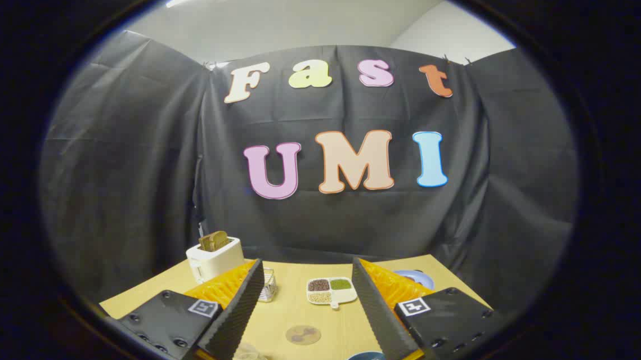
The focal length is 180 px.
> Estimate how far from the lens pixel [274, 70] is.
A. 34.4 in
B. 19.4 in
A.
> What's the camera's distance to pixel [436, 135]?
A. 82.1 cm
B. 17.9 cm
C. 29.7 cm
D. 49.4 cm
A.
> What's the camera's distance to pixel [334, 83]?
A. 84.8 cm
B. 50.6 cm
A.
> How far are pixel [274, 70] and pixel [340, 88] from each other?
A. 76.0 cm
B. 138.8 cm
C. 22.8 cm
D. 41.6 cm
D.
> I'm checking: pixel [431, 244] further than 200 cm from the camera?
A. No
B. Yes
A.
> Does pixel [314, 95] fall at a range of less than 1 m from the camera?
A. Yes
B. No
A.
